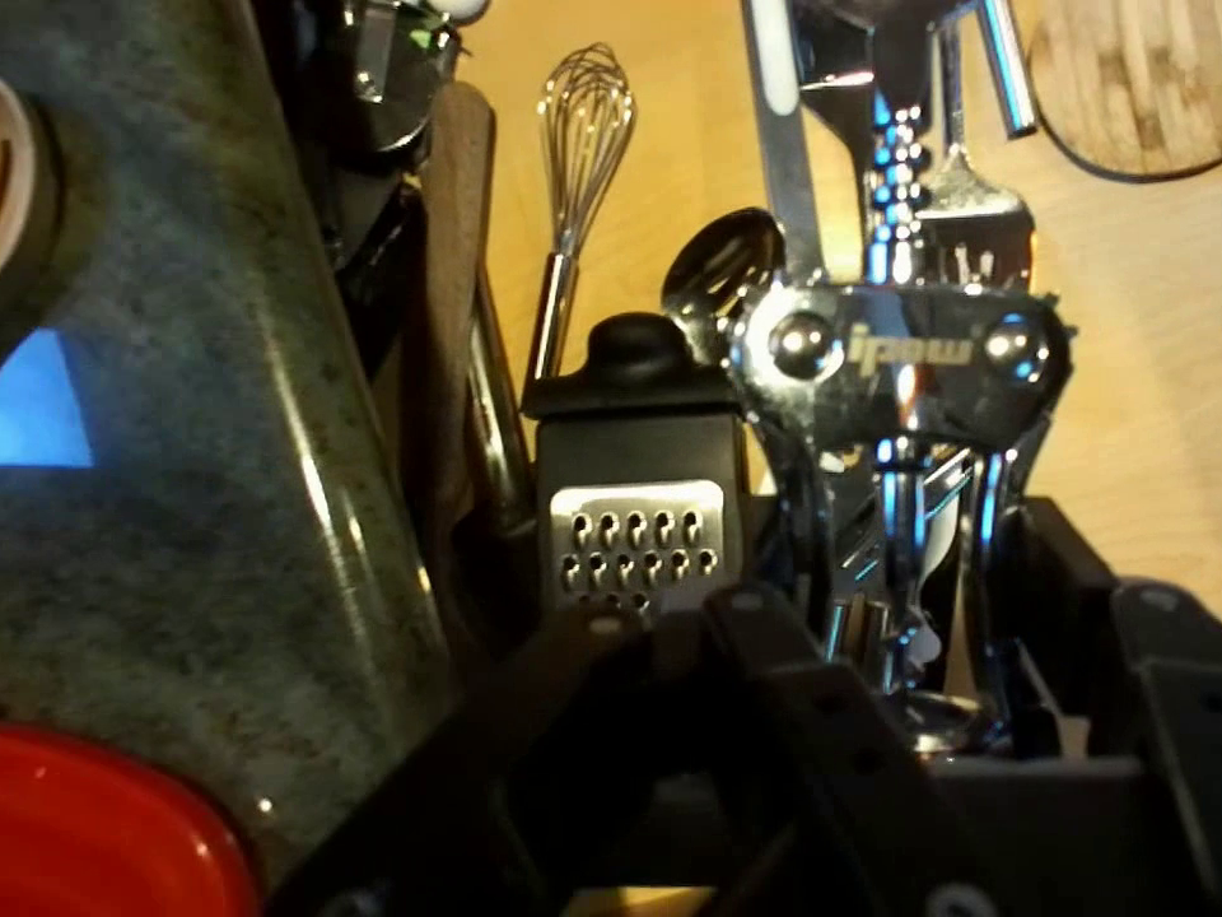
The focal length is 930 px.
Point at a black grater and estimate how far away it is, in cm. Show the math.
Position in the image: (640, 434)
Opposite edges: (537, 475), (744, 456)
Size in pixels = sqrt((744 - 537)**2 + (475 - 456)**2) = 208 px
Actual size ~ 8.5 cm
Distance = focal length * actual size / size in pixels = 930 * 8.5 / 208 = 38.0 cm
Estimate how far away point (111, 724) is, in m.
0.278
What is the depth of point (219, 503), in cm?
27.5
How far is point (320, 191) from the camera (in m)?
0.416
